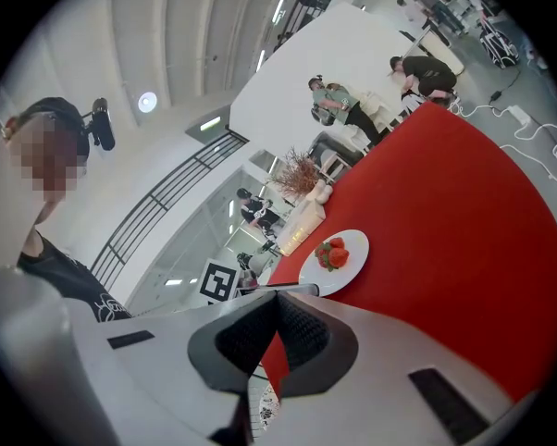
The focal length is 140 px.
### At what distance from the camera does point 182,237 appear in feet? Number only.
9.8

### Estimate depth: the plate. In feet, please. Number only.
0.7

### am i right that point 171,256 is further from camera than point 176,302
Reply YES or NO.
NO

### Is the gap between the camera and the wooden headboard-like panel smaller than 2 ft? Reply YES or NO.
not in frame

